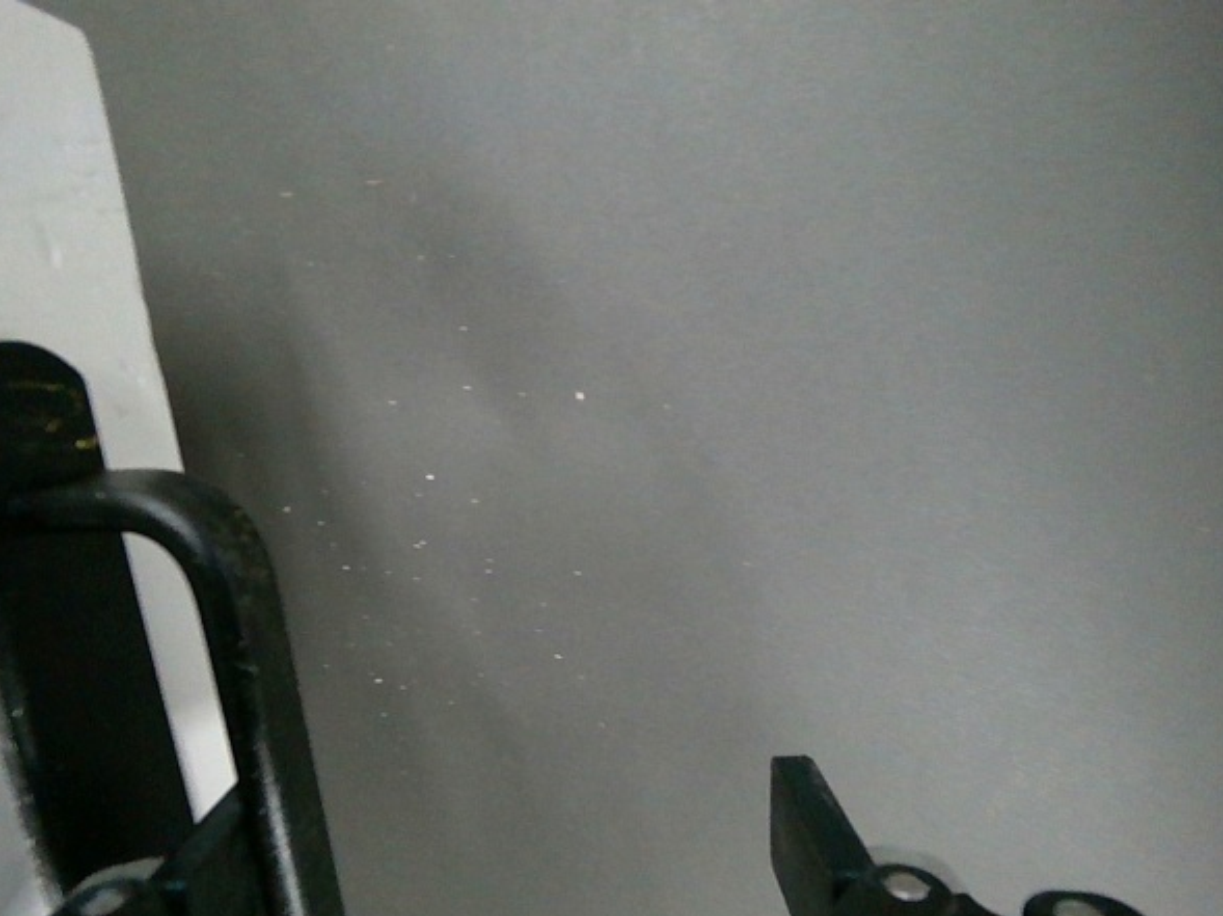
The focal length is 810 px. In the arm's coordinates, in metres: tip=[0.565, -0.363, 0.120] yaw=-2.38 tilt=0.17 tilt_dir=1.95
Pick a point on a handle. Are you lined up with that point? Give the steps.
Handle: at (233, 626)
Spot straight below the gripper: (582, 596)
Offset right in the picture ≈ -0.038 m
Offset up in the picture ≈ 0.056 m, after correcting for the viewing angle (in raw pixels, the point is below the landing spot)
Picture right, in the arm's axes = (cos(yaw), sin(yaw)) = (cos(-2.38), sin(-2.38)) = (-0.724, -0.690)
Picture up, in the arm's axes = (-sin(yaw), cos(yaw)) = (0.690, -0.724)
Move = offset right · picture right + offset up · picture up = -0.038 · (-0.724, -0.690) + 0.056 · (0.690, -0.724) = (0.066, -0.014) m
Target = tip + move = (0.565, -0.363) + (0.066, -0.014) = (0.631, -0.377) m
Length of the move = √(0.066² + (-0.014)²) = 0.067 m
Lined up (within 0.02 m)? 0.067 ≥ 0.02, so no
